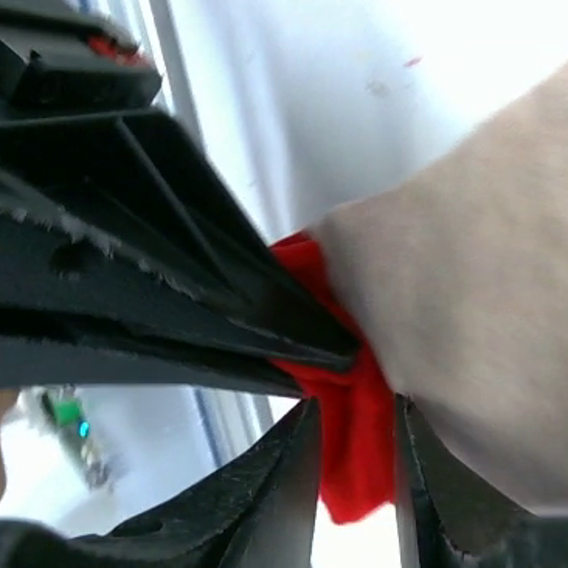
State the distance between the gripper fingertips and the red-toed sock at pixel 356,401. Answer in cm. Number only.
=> 1.6
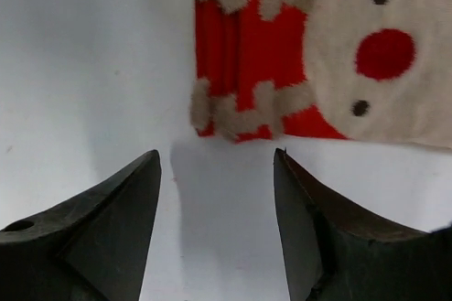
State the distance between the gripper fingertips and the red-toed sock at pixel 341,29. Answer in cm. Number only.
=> 7.0
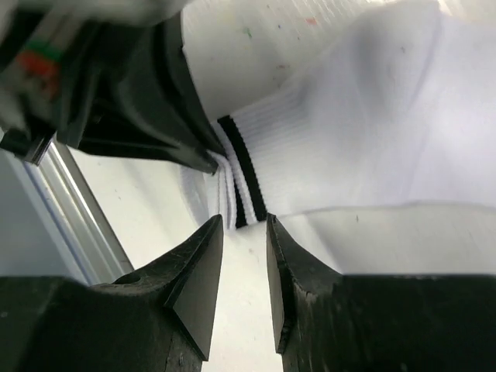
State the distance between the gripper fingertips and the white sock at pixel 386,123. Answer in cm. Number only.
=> 8.9
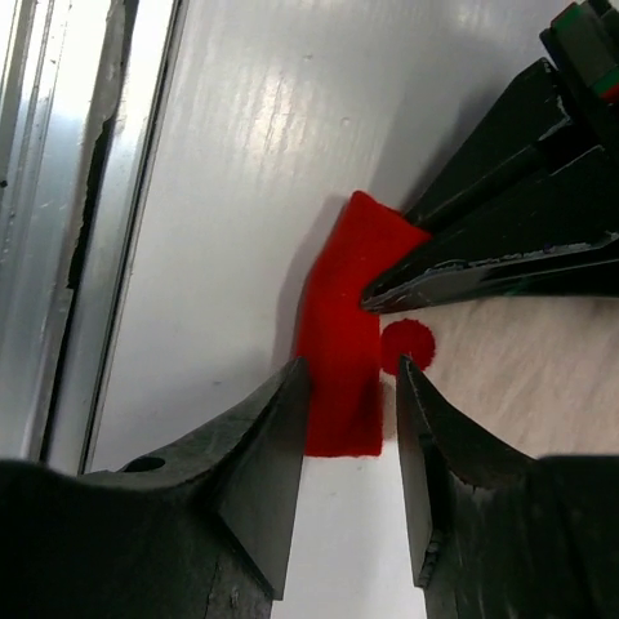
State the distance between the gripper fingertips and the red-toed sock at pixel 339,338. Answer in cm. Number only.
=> 1.4
